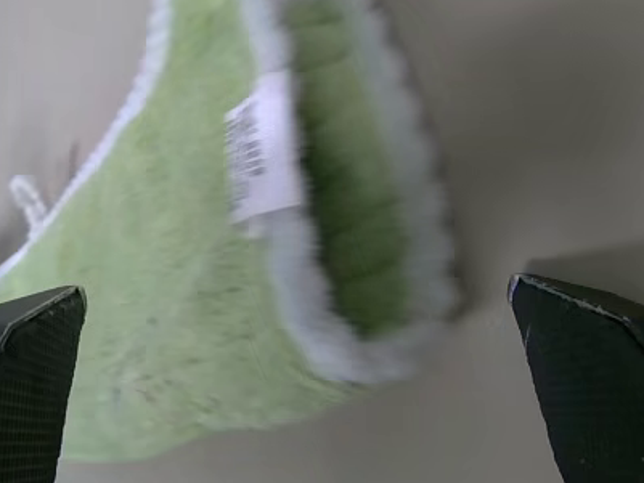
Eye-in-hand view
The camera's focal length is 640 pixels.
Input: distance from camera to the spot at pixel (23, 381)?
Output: approx. 7.0 cm
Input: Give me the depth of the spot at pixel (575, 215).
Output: approx. 9.5 cm
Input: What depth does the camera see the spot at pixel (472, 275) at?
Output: approx. 10.4 cm
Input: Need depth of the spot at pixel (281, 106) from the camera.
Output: approx. 11.5 cm
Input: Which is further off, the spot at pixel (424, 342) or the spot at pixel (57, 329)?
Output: the spot at pixel (424, 342)
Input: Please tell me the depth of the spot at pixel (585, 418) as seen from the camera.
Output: approx. 8.3 cm
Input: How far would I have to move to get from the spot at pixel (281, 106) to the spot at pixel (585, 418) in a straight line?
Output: approx. 6.9 cm
